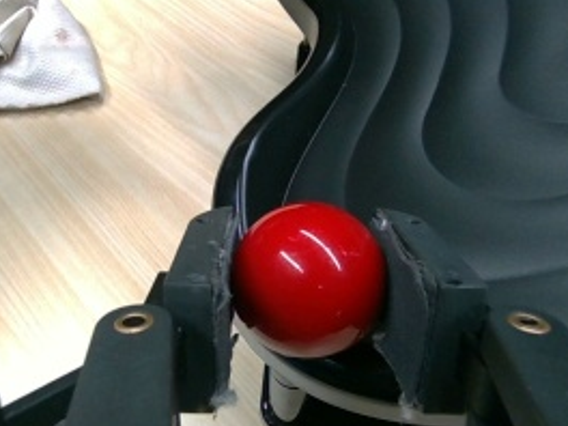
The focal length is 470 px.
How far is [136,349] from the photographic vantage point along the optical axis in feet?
0.206

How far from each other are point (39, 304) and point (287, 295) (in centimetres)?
20.0

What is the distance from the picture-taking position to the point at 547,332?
6.8 centimetres

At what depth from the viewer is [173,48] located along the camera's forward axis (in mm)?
356

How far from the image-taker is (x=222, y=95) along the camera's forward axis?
0.327 metres

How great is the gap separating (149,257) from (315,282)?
18.6 cm

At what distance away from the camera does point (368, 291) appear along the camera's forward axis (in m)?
0.089

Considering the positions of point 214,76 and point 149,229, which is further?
point 214,76

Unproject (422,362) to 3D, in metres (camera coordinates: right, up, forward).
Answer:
(0.023, -0.025, 0.078)

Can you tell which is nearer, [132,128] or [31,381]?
[31,381]

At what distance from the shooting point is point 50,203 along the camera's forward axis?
10.73 inches

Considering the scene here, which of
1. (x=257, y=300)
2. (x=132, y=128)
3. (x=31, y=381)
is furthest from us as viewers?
(x=132, y=128)

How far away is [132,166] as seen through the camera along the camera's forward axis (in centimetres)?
29.0

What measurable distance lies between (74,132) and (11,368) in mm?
156

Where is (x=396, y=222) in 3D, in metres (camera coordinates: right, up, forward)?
(0.023, -0.002, 0.096)

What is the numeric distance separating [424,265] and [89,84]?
0.308 m

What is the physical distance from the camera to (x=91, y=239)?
259 mm
